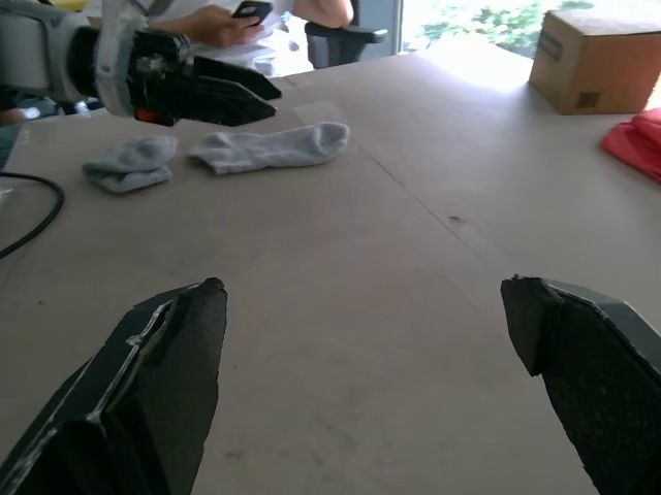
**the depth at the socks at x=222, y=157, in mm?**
About 436 mm

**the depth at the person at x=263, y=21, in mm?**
About 1132 mm

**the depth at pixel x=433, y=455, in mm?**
About 191 mm

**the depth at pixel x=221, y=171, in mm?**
About 419 mm

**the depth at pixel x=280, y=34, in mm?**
About 1137 mm

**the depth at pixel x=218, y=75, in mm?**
About 330 mm

